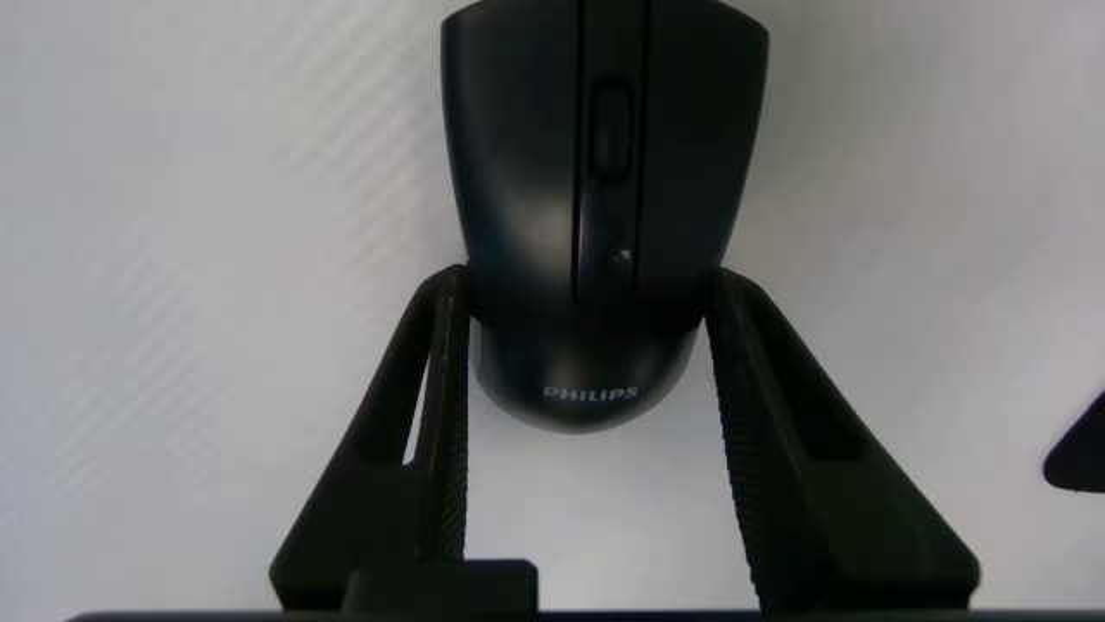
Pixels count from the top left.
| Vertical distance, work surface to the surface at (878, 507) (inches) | 3.2 |
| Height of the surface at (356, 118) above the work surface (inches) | 0.0 |
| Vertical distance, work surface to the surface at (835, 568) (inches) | 3.5 |
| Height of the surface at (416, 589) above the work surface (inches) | 3.6 |
